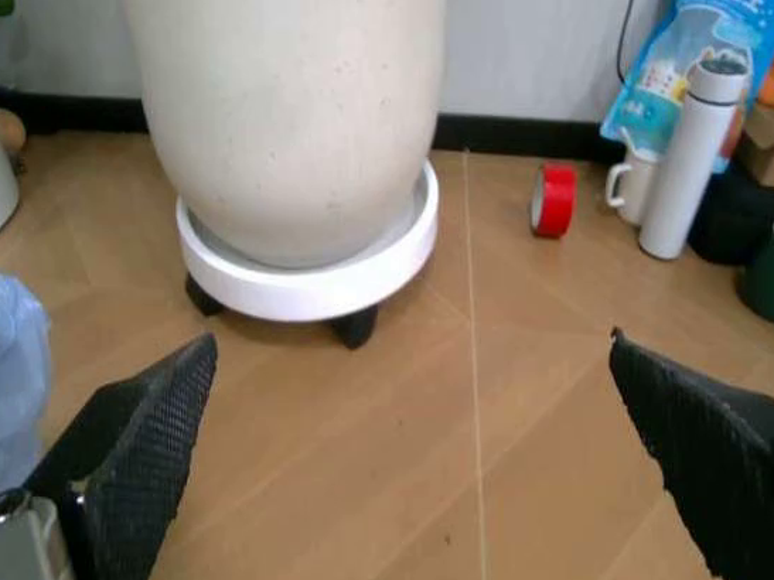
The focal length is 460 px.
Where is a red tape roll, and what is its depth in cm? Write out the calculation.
Position in the image: (555, 198)
Endpoints: (533, 198), (575, 204)
Size in pixels = √((575 − 533)² + (204 − 198)²) = 42 px
Physical size ≈ 6.6 cm
Distance from the camera = focal length × physical size ÷ size in pixels = 460 × 6.6 ÷ 42 = 72.3 cm
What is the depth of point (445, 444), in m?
0.555
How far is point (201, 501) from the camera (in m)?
0.513
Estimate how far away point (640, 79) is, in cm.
77.6
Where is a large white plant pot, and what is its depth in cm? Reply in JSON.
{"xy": [290, 126], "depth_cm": 46.3}
